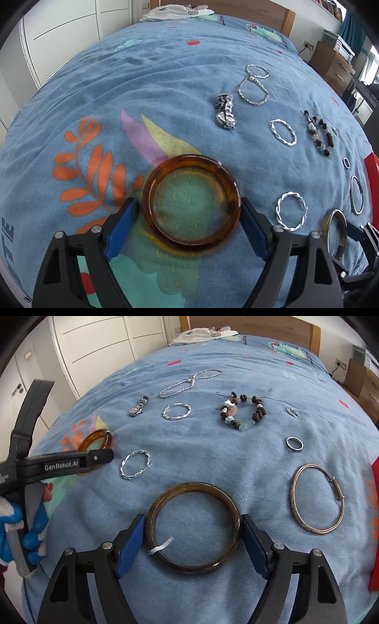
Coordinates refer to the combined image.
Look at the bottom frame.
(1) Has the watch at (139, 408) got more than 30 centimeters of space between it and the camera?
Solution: No
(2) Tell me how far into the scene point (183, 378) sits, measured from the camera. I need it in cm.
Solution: I'd say 26 centimeters.
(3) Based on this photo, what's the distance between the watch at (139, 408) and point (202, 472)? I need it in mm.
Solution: About 170 millimeters, straight-line.
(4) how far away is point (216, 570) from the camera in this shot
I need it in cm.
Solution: 9 centimeters, roughly.
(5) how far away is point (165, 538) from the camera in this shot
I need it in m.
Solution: Roughly 0.11 meters from the viewpoint.
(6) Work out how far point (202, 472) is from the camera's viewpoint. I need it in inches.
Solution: About 5 inches from the camera.
